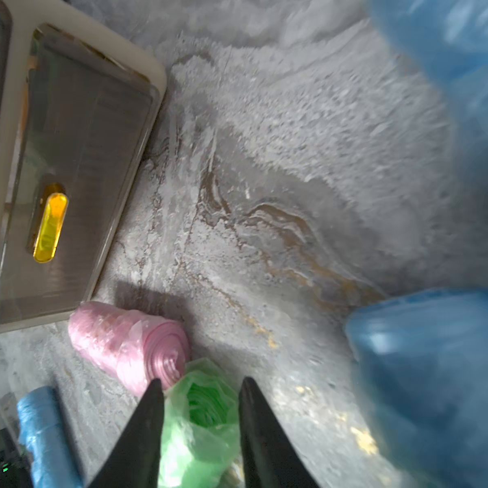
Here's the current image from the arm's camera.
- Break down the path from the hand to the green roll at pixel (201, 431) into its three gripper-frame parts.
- left: 0.2 centimeters, down: 3.5 centimeters, forward: 0.9 centimeters
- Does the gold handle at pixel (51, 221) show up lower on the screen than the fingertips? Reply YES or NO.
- NO
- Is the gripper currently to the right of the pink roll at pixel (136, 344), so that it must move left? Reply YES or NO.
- YES
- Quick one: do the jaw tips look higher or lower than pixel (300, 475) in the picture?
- higher
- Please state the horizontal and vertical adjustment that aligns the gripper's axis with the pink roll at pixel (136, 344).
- left: 3.7 centimeters, down: 2.3 centimeters
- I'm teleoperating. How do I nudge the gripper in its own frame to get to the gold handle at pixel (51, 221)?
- left: 9.3 centimeters, up: 2.4 centimeters, forward: 8.8 centimeters
